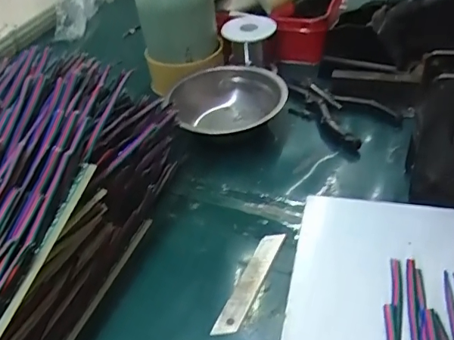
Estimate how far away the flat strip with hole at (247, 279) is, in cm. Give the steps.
Opposite edges: (276, 234), (221, 335)
Actual span ≈ 8.7 cm
Apparent span = √((276 − 221)² + (335 − 234)²) = 115 px
Focal length ≈ 460 px
Distance from the camera = focal length × actual span / apparent span = 460 × 8.7 / 115 = 34.8 cm
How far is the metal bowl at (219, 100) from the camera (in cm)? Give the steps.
Opposite edges: (177, 112), (288, 88)
Actual span ≈ 12.4 cm
Apparent span = √((288 − 177)² + (112 − 88)²) = 114 px
Distance from the camera = focal length × actual span / apparent span = 460 × 12.4 / 114 = 50.0 cm
